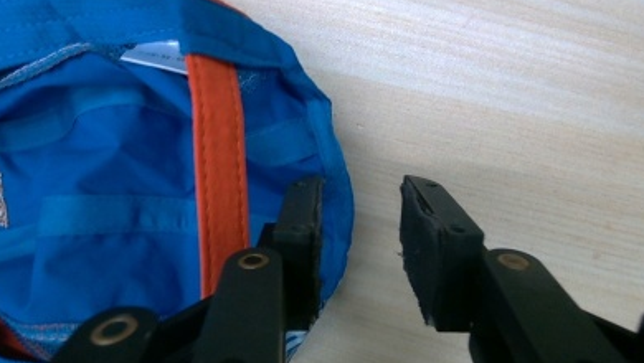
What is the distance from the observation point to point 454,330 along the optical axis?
0.08m

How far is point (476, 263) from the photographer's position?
0.07 metres

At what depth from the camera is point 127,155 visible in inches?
4.64

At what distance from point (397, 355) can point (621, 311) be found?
0.08 metres

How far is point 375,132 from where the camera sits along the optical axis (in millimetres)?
141

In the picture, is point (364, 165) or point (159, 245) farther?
point (364, 165)

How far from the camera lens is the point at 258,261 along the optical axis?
0.07 meters

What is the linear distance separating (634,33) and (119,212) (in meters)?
0.19

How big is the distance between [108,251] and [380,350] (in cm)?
10.3

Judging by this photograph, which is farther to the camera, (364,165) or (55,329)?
(364,165)

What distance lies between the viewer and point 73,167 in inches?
4.57

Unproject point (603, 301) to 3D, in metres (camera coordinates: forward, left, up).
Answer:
(0.129, -0.104, -0.044)

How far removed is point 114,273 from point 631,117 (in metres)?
0.19

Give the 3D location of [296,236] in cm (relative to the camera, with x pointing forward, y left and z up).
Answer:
(7.4, 0.5, -1.1)

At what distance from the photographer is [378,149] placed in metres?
0.14

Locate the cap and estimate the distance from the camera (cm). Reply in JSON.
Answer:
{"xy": [104, 149], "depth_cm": 11.8}

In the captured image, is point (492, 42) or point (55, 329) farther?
point (492, 42)

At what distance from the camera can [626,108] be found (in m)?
0.13
